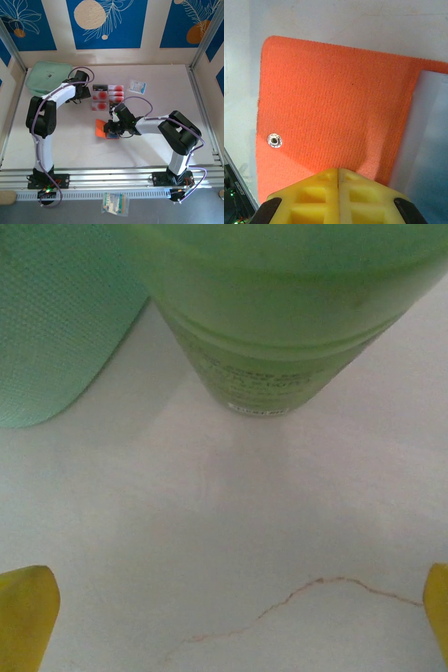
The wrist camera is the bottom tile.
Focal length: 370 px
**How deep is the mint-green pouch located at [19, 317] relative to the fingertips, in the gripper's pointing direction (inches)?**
0.9

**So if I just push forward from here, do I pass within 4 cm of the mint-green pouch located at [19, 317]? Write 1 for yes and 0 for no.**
0

